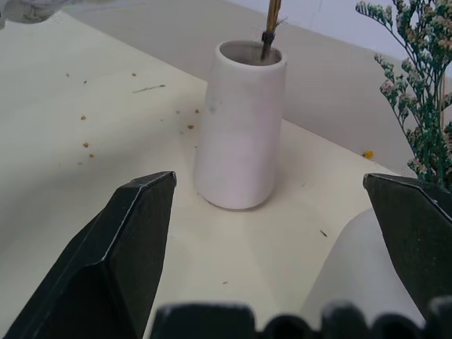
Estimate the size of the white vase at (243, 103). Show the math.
Actual size ≈ 14.9 cm
Edges: (230, 208), (251, 42)
Apparent size = √((251 - 230)² + (208 - 42)²) = 167 px
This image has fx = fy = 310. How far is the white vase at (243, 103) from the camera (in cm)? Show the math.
Depth = focal length × actual size / apparent size = 310 × 14.9 / 167 = 27.7 cm
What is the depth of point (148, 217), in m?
0.08
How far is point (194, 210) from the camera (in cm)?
29.2
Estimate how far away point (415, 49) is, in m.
0.12
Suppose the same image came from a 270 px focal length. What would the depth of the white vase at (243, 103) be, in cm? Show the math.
Depth = focal length × actual size / apparent size = 270 × 14.9 / 167 = 24.1 cm
